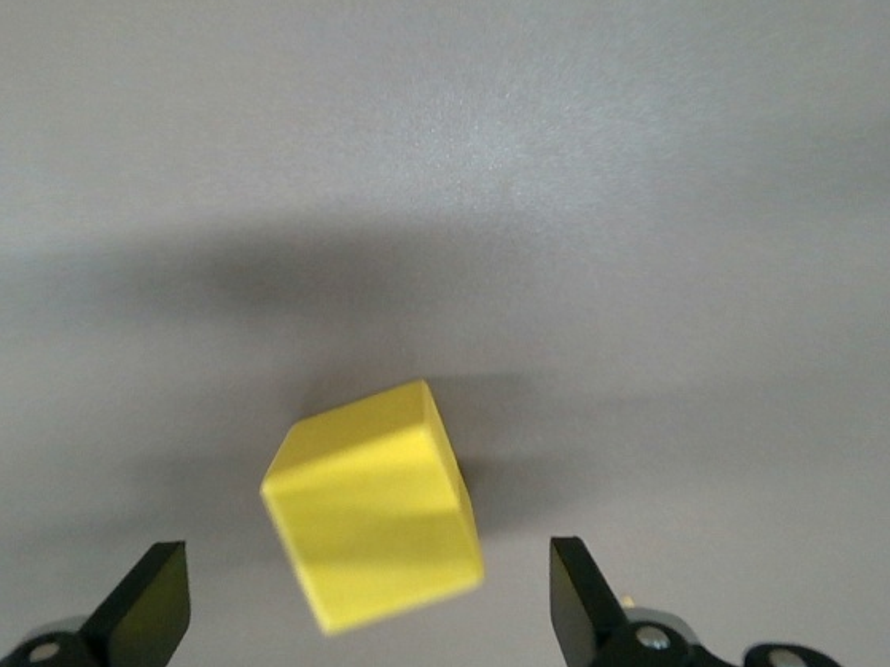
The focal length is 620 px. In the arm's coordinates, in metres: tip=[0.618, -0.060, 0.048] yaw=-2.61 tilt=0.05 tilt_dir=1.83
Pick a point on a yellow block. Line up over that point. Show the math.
Yellow block: pixel (365, 497)
Spot straight below the gripper: (369, 548)
Error right in the picture ~ -0.001 m
Error up in the picture ~ 0.014 m
Picture right, in the arm's axes = (cos(yaw), sin(yaw)) = (cos(-2.61), sin(-2.61)) = (-0.862, -0.507)
Picture up, in the arm's axes = (-sin(yaw), cos(yaw)) = (0.507, -0.862)
Move = error right * picture right + error up * picture up = -0.001 * (-0.862, -0.507) + 0.014 * (0.507, -0.862) = (0.008, -0.012) m
New position = tip + move = (0.618, -0.060) + (0.008, -0.012) = (0.626, -0.072) m
Distance to move = sqrt(0.008**2 + (-0.012)**2) = 0.014 m
Lined up before the move (within 0.02 m)? 0.014 < 0.02, so yes
